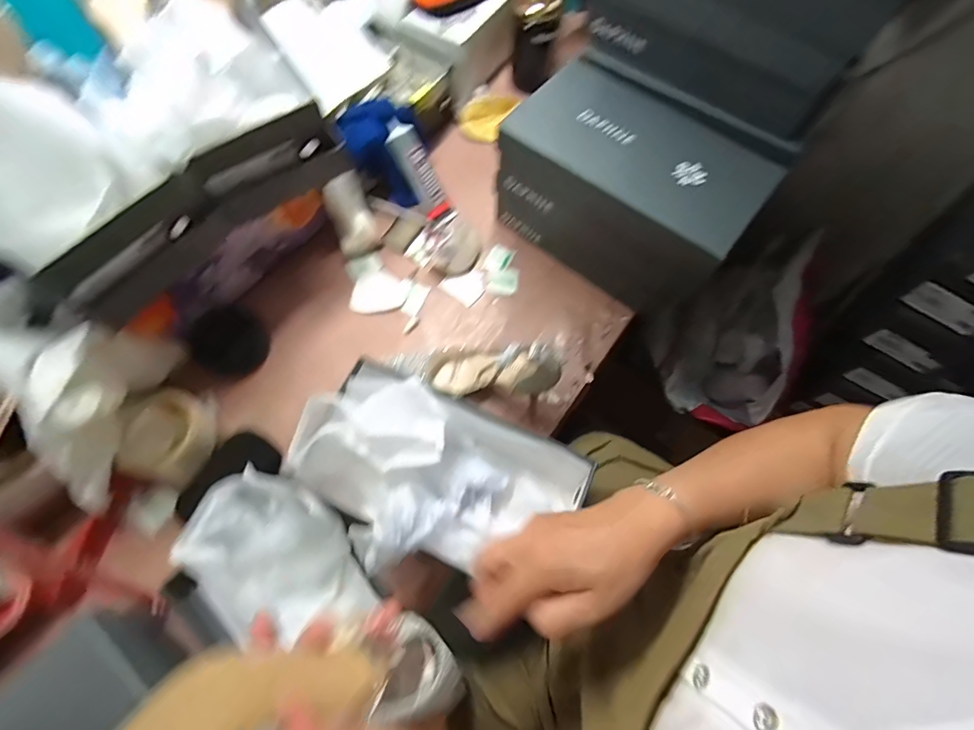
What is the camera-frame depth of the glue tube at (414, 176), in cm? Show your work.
Opposite edges: (392, 119), (442, 215)
True size across the view ≈ 16.2 cm
Size in the image = √((442 − 392)² + (215 − 119)²) = 108 px
Focal length ≈ 440 px
Distance from the camera = focal length × true size / size in the image = 440 × 16.2 / 108 = 66.0 cm
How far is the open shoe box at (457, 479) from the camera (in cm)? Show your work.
Opposite edges: (323, 395), (573, 511)
True size across the view ≈ 30.2 cm
Size in the image = √((573 − 323)² + (511 − 395)²) = 276 px
Distance from the camera = focal length × true size / size in the image = 440 × 30.2 / 276 = 48.1 cm
